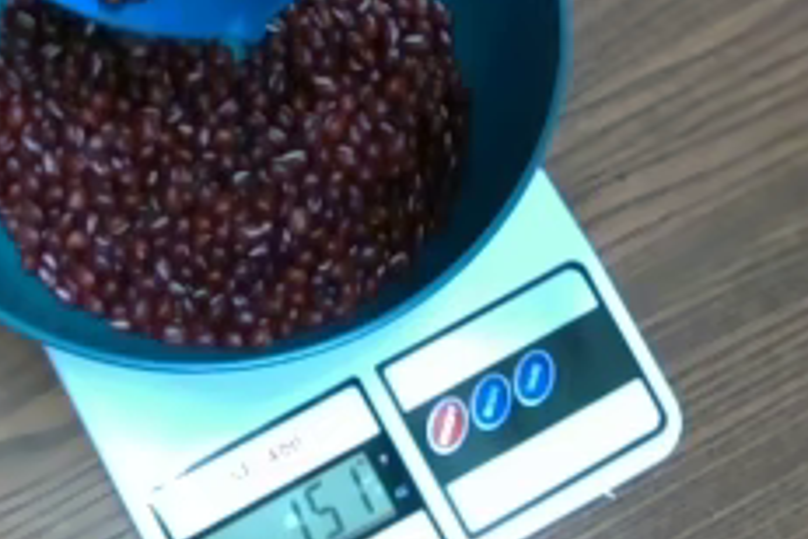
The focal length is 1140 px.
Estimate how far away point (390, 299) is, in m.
0.277
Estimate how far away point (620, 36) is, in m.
0.369
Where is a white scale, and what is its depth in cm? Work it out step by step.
Pixel: (341, 474)
Edge pixels: (137, 528), (612, 290)
Apparent size = √((612 - 137)² + (528 - 290)²) = 531 px
True size ≈ 15.3 cm
Distance = focal length × true size / apparent size = 1140 × 15.3 / 531 = 32.8 cm
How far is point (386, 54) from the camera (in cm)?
30.9
